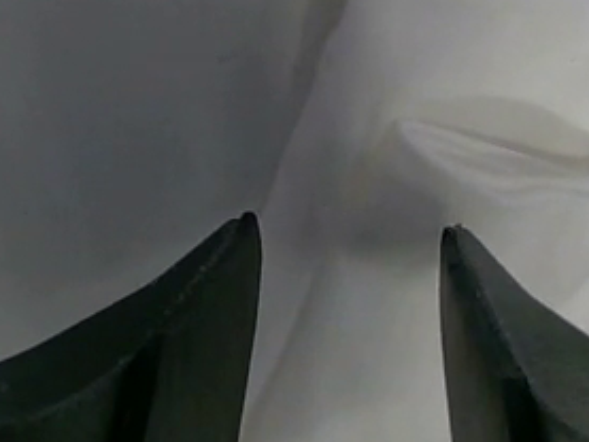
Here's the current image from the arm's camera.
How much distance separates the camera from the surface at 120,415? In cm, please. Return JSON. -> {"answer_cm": 7.7}
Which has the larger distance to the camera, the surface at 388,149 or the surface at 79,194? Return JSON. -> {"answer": "surface at 388,149"}
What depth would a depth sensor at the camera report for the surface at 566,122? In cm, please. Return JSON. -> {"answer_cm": 19.0}
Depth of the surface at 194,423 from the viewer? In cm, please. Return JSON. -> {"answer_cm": 10.4}
